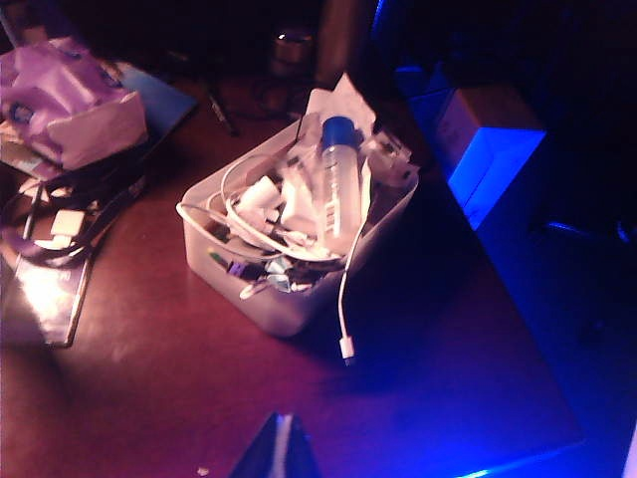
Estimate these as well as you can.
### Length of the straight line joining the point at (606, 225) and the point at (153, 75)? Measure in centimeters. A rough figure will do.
176 centimeters

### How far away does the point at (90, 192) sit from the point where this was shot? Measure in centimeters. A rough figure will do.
48 centimeters

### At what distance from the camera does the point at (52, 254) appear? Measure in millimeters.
427 millimeters

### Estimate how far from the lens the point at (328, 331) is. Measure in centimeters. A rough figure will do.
45 centimeters

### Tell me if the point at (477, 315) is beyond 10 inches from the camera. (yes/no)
yes

